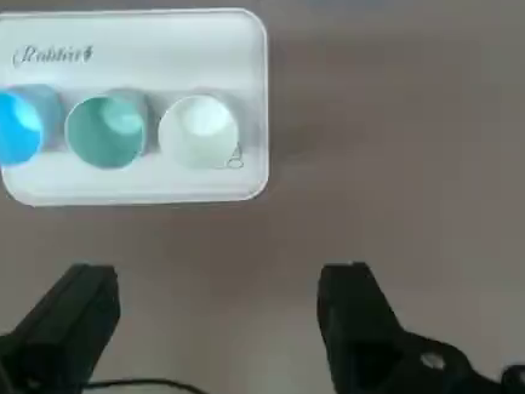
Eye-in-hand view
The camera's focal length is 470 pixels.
(1) If the robot clears objects from right to left in the image, which does it pick first, the green cup near <107, 125> or the light blue plastic cup near <12, 123>?
Solution: the green cup
(2) Assuming x increases rightward, does the green cup near <107, 125> have a smaller x-coordinate than the image's centre pixel?
Solution: yes
(3) To drag the white rimmed tray near <169, 55> toward the middle of the image, which side of it do you hold, right or left?
Solution: right
(4) If the white cup near <198, 131> were stacked directly on top of the light blue plastic cup near <12, 123>, which way would the white cup near <198, 131> have to shift sideways in the image: left or right?
Solution: left
(5) Within the frame, could more equal-width items be lined up side by side to the right of the white rimmed tray near <169, 55> than to its left?
Solution: yes
